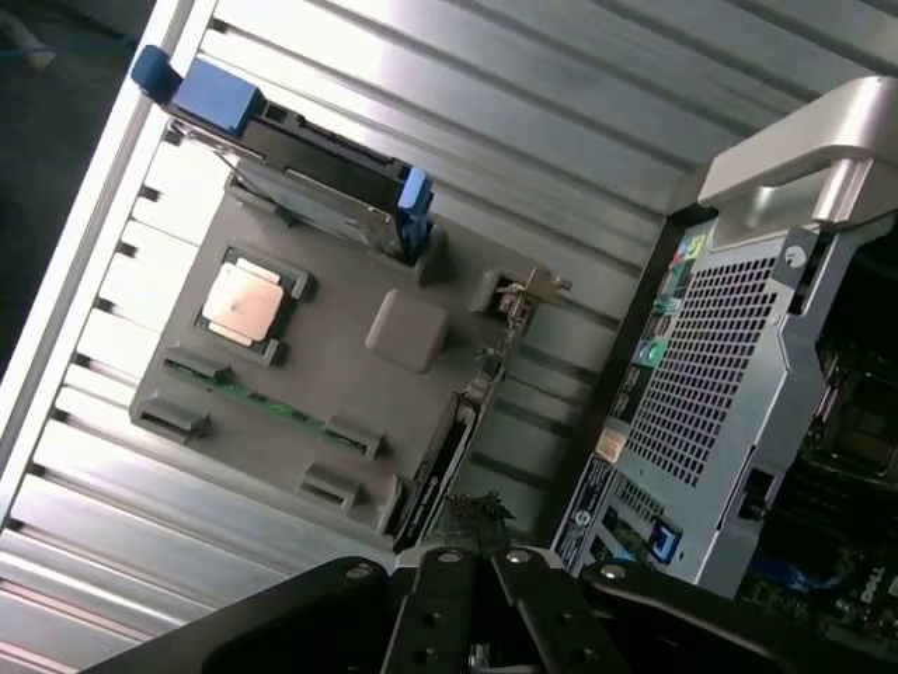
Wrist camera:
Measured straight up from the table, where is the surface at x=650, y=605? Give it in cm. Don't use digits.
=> Twenty-nine centimetres.
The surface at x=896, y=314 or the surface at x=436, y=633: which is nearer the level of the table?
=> The surface at x=896, y=314.
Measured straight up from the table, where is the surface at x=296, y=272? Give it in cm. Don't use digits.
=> Two centimetres.
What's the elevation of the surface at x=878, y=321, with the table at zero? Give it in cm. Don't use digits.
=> Two centimetres.
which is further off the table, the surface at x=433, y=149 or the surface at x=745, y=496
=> The surface at x=745, y=496.
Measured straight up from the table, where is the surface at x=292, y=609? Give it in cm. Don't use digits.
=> Twenty-nine centimetres.
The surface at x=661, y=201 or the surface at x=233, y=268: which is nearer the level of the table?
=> The surface at x=661, y=201.
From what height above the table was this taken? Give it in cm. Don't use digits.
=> Thirty-seven centimetres.
